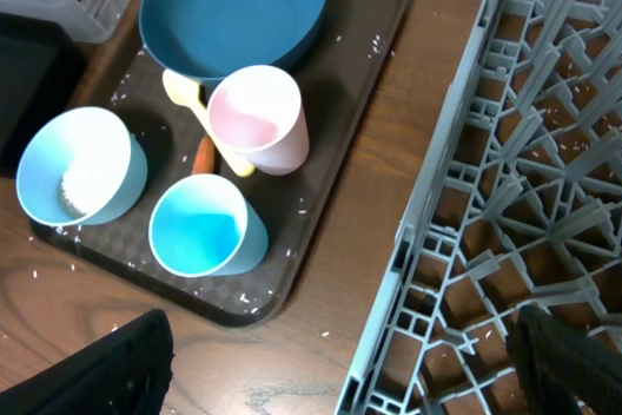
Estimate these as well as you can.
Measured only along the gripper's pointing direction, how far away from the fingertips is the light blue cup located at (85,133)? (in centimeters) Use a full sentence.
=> Counting only the direction the gripper points, the light blue cup located at (85,133) is ahead of the jaw tips by 31.0 centimeters.
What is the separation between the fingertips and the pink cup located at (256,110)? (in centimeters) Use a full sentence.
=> Measured from the fingertips, the pink cup located at (256,110) is 28.1 centimeters away.
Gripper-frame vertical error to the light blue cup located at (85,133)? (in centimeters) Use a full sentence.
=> In the gripper's frame, the vertical correction needed to align with the light blue cup located at (85,133) is 2.8 centimeters down.
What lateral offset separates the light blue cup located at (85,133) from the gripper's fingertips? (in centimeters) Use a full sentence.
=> Seen from the wrist camera, the light blue cup located at (85,133) is offset from the fingertips by 25.8 centimeters to the left.
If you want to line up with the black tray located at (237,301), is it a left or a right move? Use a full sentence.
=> Relative to the gripper, the black tray located at (237,301) is on the left.
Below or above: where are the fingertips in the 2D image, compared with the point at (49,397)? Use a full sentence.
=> In the 2D image, the fingertips are above the point at (49,397).
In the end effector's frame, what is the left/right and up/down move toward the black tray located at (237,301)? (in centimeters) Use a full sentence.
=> The sideways and vertical offset from the gripper's axis to the black tray located at (237,301) is 8.8 centimeters to the left and 15.3 centimeters down.
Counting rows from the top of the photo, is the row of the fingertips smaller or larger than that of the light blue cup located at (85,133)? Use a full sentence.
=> The row number is larger for the fingertips.
